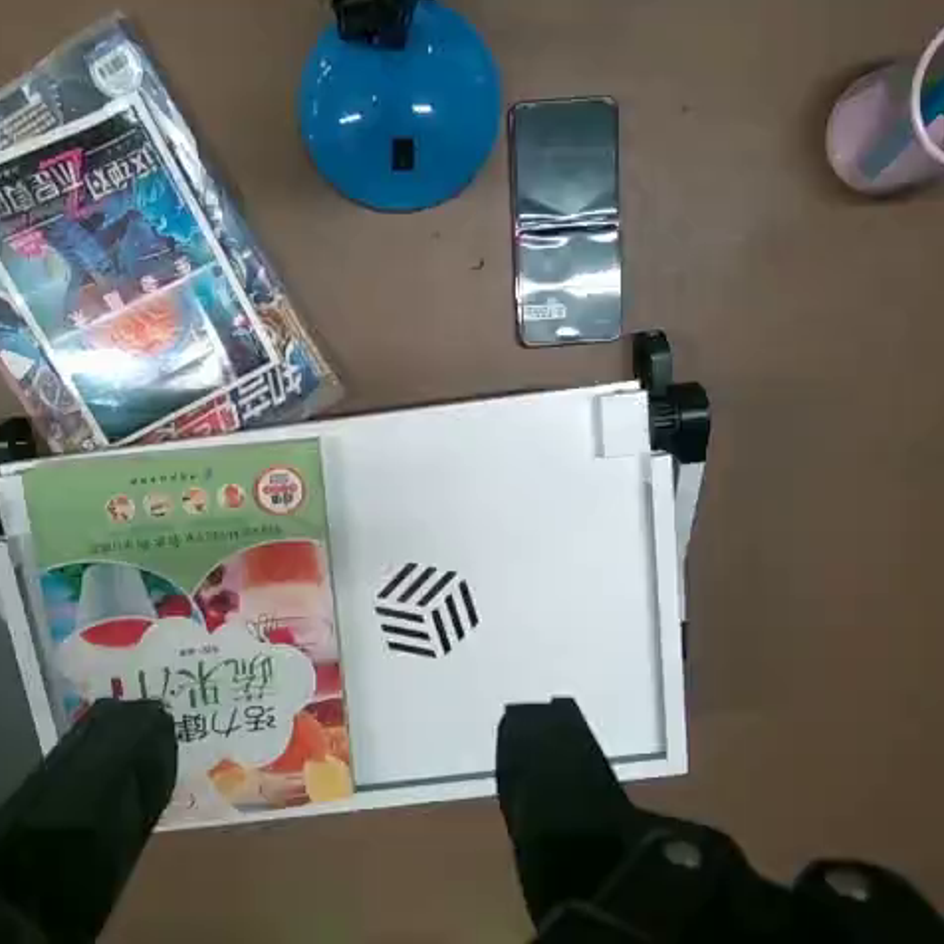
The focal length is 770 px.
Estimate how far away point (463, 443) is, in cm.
46.4
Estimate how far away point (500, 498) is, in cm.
47.1
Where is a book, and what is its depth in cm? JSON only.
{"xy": [185, 572], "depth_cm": 46.9}
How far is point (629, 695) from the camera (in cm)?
49.8
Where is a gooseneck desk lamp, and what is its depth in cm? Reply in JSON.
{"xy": [401, 82], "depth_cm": 51.5}
